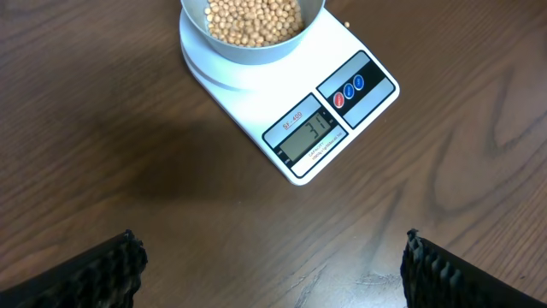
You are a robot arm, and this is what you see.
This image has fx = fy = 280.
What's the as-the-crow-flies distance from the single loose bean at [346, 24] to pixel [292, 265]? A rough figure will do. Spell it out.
Twenty-seven centimetres.
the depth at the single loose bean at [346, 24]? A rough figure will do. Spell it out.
Thirty-two centimetres.
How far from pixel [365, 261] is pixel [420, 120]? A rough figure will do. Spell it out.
Sixteen centimetres.
